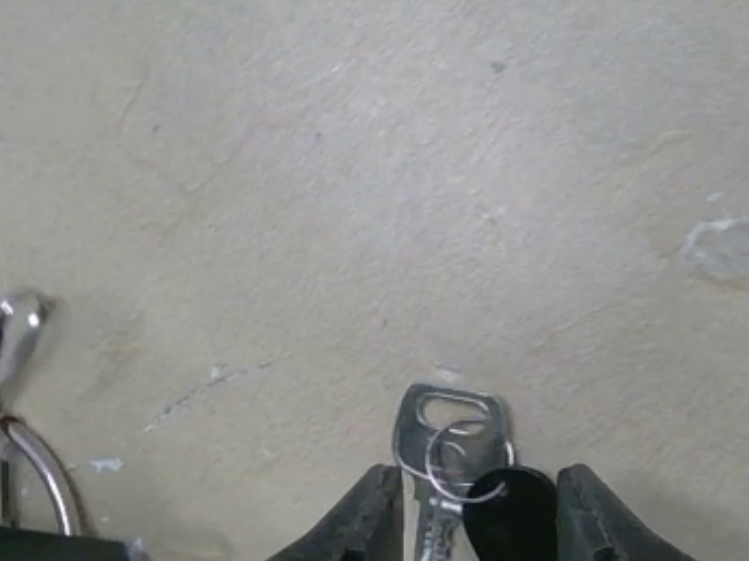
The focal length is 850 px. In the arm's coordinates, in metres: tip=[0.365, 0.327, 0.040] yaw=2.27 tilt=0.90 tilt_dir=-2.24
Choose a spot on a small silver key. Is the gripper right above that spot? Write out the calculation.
Small silver key: at (478, 443)
Where the gripper would land: (506, 468)
Error right in the picture ≈ -0.007 m
Error up in the picture ≈ 0.004 m
Picture right, in the arm's axes = (cos(yaw), sin(yaw)) = (cos(2.27), sin(2.27)) = (-0.644, 0.765)
Picture up, in the arm's axes = (-sin(yaw), cos(yaw)) = (-0.765, -0.644)
Move = error right × picture right + error up × picture up = -0.007 × (-0.644, 0.765) + 0.004 × (-0.765, -0.644) = (0.001, -0.008) m
Goal = tip + move = (0.365, 0.327) + (0.001, -0.008) = (0.366, 0.319) m
Distance to move = √(0.001² + (-0.008)²) = 0.008 m
Lined up (within 0.02 m)? 0.008 < 0.02, so yes
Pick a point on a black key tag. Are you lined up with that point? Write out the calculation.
Black key tag: at (510, 529)
Where the gripper would land: (506, 468)
Error right in the picture ≈ 0.001 m
Error up in the picture ≈ -0.013 m
Picture right, in the arm's axes = (cos(yaw), sin(yaw)) = (cos(2.27), sin(2.27)) = (-0.644, 0.765)
Picture up, in the arm's axes = (-sin(yaw), cos(yaw)) = (-0.765, -0.644)
Move = error right × picture right + error up × picture up = 0.001 × (-0.644, 0.765) + (-0.013) × (-0.765, -0.644) = (0.009, 0.009) m
Goal = tip + move = (0.365, 0.327) + (0.009, 0.009) = (0.374, 0.336) m
Distance to move = √(0.009² + 0.009²) = 0.013 m
Lined up (within 0.02 m)? 0.013 < 0.02, so yes
